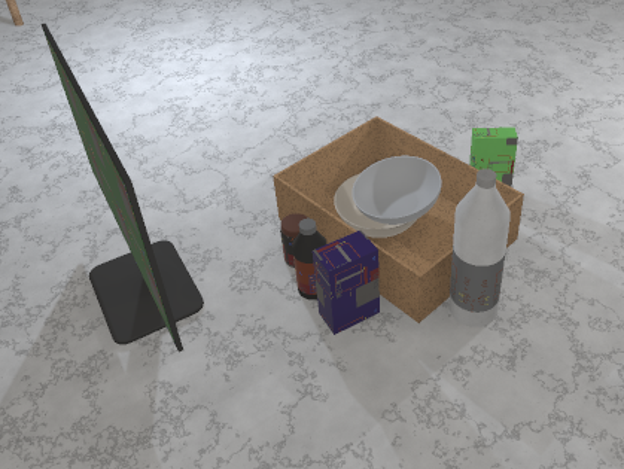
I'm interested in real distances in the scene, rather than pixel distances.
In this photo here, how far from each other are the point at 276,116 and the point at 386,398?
34.54 inches

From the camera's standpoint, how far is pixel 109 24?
223.2 cm

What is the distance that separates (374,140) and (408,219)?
0.320m

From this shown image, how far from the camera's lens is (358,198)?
136.2cm

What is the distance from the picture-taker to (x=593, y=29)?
6.488ft

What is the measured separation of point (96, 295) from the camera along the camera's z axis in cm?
132.5

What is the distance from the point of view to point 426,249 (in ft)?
4.415

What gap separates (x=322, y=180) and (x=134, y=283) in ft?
1.449

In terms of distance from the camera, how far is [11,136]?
1.771 m

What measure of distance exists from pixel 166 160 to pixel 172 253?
1.124 feet

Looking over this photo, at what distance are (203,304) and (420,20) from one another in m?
1.281

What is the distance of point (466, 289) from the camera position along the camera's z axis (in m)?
1.143

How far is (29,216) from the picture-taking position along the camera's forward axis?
1527 mm

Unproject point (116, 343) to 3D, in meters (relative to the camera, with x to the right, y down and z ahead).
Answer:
(-0.343, 0.189, 1.245)

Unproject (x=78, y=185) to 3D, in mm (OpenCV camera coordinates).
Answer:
(-541, -117, 1596)

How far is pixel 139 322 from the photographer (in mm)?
1265

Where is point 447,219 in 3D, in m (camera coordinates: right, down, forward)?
(0.286, -0.031, 1.403)
